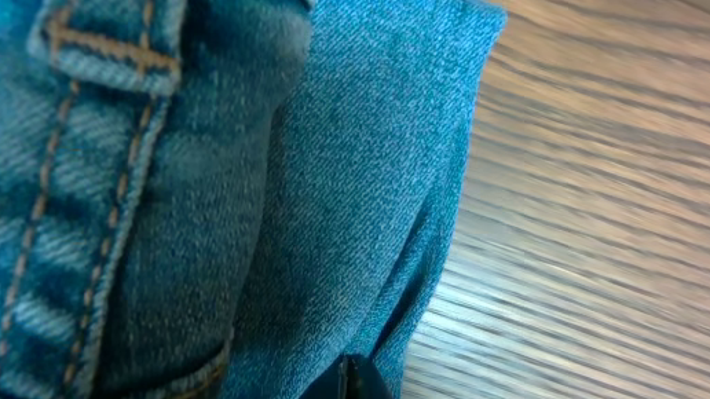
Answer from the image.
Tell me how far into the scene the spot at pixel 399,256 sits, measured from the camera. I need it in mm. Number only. 107
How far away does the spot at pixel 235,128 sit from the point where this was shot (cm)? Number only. 9
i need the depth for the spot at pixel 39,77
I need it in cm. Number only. 7
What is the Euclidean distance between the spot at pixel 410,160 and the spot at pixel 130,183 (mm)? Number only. 62
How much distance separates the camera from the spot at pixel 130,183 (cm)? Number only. 8
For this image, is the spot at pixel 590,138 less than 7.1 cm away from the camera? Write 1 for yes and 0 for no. 0
